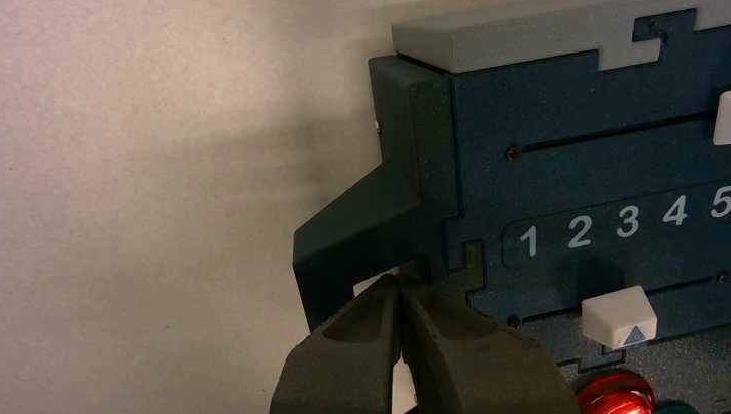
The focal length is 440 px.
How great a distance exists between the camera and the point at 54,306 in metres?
0.21

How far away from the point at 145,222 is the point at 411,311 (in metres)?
0.15

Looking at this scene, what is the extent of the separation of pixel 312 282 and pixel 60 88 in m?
0.14

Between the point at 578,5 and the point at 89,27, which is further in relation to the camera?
the point at 89,27

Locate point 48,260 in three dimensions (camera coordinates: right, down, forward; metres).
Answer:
(-0.149, 0.025, 0.205)

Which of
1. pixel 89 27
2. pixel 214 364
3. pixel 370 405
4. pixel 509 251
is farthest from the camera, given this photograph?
pixel 214 364

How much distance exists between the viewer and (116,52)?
0.575 feet

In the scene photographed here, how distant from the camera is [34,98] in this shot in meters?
0.18

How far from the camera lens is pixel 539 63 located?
0.11 meters

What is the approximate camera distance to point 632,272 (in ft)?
0.45

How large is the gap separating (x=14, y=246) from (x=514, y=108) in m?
0.22

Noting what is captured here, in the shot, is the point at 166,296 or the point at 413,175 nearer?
the point at 413,175

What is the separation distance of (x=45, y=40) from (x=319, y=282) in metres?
0.15

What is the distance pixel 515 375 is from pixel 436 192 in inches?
2.21

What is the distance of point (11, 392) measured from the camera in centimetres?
23.0

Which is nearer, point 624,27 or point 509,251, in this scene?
point 624,27

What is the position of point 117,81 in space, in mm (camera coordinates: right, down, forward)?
(-102, -52, 179)

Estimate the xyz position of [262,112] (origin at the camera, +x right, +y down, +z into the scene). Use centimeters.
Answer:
(-4.5, -4.1, 18.9)

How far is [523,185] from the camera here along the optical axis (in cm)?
12.1

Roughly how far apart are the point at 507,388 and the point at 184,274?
0.18 meters

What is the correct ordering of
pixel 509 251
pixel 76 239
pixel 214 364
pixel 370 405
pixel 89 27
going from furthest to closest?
pixel 214 364 → pixel 76 239 → pixel 89 27 → pixel 509 251 → pixel 370 405

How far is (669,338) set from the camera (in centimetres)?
15.2

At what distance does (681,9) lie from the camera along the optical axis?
10.7 centimetres
